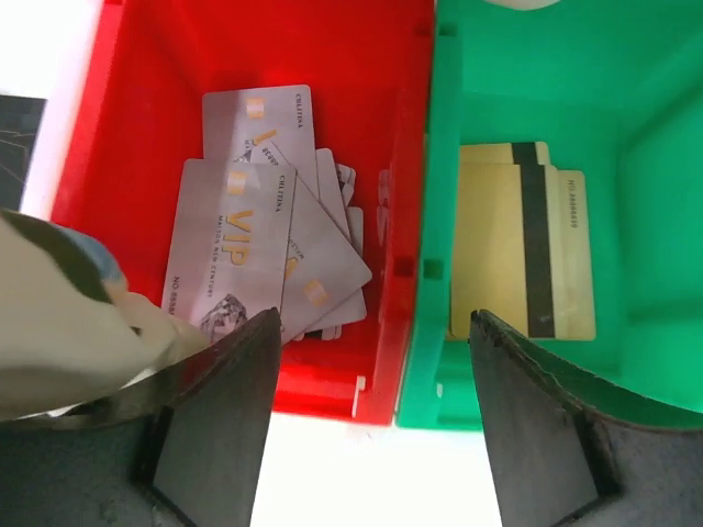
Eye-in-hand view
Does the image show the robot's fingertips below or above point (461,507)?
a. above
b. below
a.

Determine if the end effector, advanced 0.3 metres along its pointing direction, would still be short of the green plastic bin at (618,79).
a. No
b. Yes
a.

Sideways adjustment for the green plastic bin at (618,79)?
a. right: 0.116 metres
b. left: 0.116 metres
a.

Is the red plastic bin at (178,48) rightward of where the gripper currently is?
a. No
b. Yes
a.

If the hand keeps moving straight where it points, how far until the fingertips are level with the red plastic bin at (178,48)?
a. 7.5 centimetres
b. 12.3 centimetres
b.

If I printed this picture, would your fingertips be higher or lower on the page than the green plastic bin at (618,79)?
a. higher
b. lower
b.

